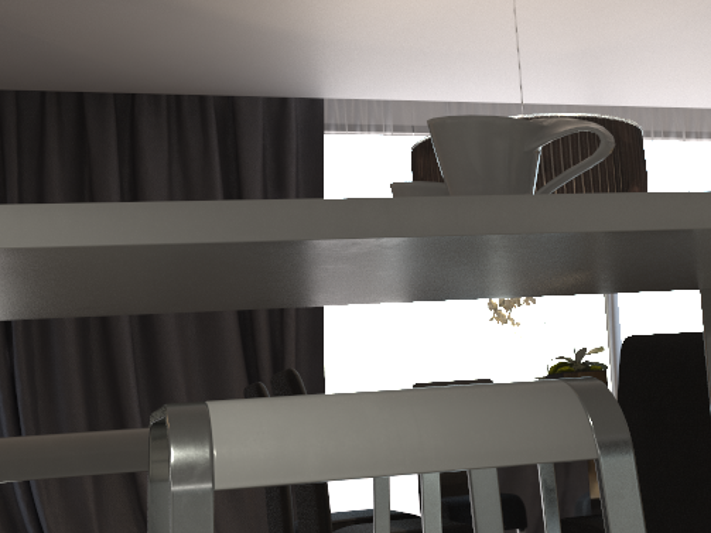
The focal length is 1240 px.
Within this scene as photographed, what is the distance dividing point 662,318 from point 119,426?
3270mm

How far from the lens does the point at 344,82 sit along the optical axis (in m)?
6.23

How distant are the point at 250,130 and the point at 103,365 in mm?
1428

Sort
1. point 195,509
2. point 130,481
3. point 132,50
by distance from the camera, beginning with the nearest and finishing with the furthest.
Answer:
point 195,509
point 132,50
point 130,481

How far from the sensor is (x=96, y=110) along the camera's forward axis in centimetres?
636

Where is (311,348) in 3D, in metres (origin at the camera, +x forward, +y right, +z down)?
(6.62, -0.23, 0.44)

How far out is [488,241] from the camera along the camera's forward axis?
51.3 inches

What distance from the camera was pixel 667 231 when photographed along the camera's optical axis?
51.7 inches

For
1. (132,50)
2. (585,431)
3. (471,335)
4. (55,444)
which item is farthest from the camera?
(471,335)

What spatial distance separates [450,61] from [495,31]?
0.45m

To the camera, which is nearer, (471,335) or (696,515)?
(696,515)

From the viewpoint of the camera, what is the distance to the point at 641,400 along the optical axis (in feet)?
10.1

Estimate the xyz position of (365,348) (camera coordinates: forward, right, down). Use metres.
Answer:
(6.87, 0.06, 0.45)

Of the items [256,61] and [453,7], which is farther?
[256,61]

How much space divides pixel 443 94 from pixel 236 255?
5.35m

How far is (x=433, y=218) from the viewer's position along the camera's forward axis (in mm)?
1253

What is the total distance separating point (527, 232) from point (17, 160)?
5.30 metres

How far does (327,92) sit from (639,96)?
1758mm

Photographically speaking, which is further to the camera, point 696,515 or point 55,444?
point 696,515

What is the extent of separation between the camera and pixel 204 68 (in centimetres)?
588

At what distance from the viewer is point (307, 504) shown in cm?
353

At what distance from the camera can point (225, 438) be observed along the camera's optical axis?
879 millimetres

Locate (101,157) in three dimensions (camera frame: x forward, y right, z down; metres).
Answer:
(6.30, -1.25, -0.53)
